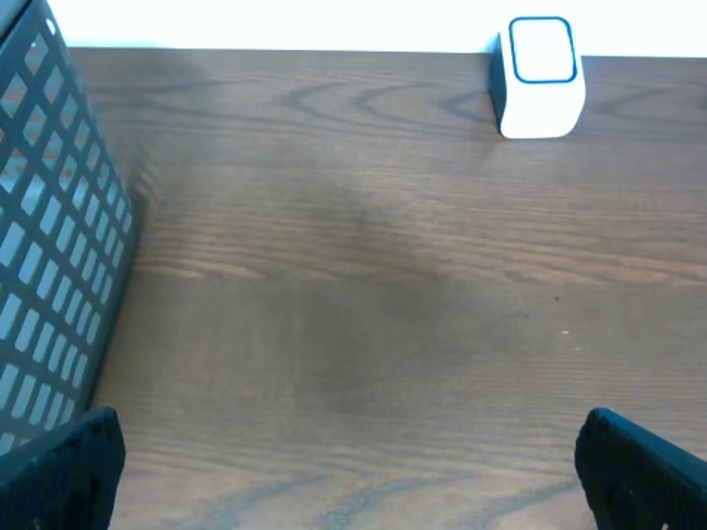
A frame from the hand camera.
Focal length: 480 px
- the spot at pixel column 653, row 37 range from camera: 0.629 m.
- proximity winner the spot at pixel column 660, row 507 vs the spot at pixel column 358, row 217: The spot at pixel column 660, row 507.
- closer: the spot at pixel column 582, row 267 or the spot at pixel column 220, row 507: The spot at pixel column 220, row 507.
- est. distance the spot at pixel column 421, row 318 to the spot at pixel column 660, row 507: 0.386 m.
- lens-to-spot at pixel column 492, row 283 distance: 0.479 m.
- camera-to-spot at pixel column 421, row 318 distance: 0.459 m.
